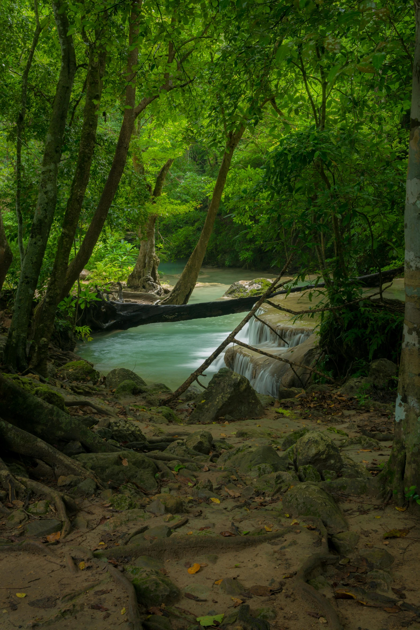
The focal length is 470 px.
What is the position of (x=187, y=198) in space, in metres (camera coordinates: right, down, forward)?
(-1.21, -6.25, 25.16)

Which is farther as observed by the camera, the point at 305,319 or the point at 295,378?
the point at 305,319

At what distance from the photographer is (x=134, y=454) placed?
4391 mm

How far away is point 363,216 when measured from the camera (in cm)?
666

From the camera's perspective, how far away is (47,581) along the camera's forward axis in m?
2.68

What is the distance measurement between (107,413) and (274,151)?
5738 millimetres

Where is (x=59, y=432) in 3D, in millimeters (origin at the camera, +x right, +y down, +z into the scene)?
(-1356, 1058, 4211)

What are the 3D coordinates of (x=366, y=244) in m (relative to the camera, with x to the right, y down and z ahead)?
(2.93, -1.33, 8.77)

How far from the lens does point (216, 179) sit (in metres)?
16.5

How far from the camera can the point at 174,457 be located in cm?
476

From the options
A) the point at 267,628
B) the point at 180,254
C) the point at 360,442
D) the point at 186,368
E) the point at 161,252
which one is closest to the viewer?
the point at 267,628

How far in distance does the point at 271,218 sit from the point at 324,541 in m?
5.56

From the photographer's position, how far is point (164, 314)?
16078 mm

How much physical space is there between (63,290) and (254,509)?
6732 mm

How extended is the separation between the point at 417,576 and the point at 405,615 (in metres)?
0.41

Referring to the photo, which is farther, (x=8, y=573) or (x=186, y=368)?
(x=186, y=368)

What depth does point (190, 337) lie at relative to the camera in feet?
56.4

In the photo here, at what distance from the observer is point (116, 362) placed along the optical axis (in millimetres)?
13336

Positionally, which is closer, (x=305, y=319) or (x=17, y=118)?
(x=17, y=118)

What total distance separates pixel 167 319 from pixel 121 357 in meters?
2.76

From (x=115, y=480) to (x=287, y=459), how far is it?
1.81 m

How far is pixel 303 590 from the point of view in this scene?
106 inches

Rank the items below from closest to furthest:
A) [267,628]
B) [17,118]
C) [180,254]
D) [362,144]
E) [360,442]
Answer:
[267,628] < [360,442] < [362,144] < [17,118] < [180,254]
